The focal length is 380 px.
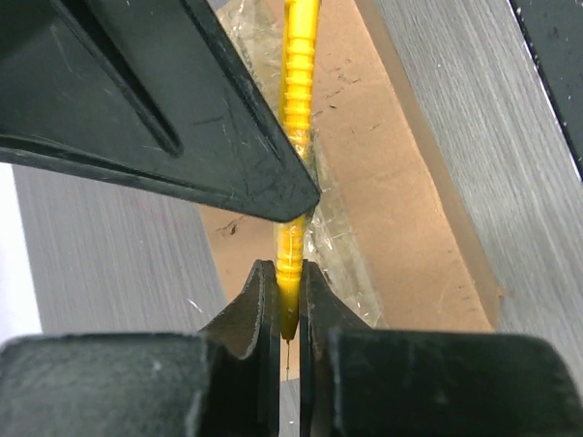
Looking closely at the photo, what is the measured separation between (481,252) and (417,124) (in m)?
0.107

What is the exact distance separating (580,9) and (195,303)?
1.384 feet

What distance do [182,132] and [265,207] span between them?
0.027 metres

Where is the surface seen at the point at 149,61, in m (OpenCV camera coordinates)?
(-0.031, -0.034, 0.083)

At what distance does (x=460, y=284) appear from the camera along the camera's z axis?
19.5cm

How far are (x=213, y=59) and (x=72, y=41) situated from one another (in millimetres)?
29

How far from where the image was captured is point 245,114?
0.291ft

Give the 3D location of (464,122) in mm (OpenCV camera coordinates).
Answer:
(134, -74, 290)

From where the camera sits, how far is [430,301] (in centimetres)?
20.3

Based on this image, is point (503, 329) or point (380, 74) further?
point (503, 329)

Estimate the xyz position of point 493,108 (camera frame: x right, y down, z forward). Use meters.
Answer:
(0.151, -0.082, 0.280)

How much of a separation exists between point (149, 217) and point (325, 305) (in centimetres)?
40.9

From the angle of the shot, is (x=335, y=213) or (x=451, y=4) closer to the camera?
(x=335, y=213)

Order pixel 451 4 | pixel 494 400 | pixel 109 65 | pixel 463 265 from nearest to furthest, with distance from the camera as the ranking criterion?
1. pixel 494 400
2. pixel 109 65
3. pixel 463 265
4. pixel 451 4

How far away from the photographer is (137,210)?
18.68 inches

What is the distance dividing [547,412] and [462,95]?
0.305 m

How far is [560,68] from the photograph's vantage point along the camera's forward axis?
0.259 m

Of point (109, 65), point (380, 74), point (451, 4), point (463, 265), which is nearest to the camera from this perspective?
point (109, 65)

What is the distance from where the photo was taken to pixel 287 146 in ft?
0.302

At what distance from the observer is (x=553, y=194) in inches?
10.28

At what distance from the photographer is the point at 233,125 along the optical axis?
0.293 ft

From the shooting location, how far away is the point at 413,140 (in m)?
0.209
